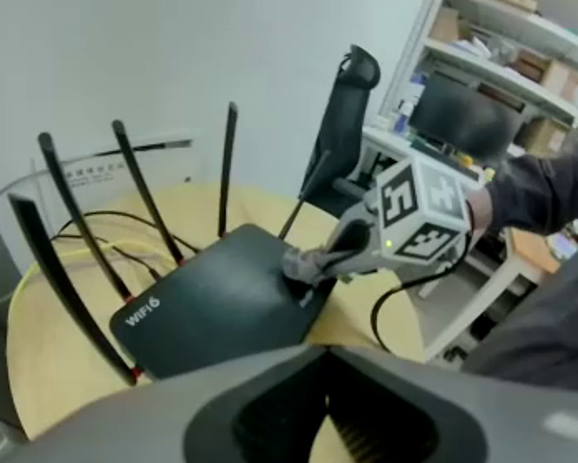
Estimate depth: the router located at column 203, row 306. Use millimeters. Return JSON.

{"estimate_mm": 267}

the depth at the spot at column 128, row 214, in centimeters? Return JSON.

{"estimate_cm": 38.4}

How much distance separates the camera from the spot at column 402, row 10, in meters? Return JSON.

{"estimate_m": 1.092}

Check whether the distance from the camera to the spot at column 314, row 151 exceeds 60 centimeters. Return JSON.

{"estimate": true}

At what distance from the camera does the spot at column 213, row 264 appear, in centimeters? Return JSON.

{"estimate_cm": 31.8}

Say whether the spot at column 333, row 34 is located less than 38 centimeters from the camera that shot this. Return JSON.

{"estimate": false}

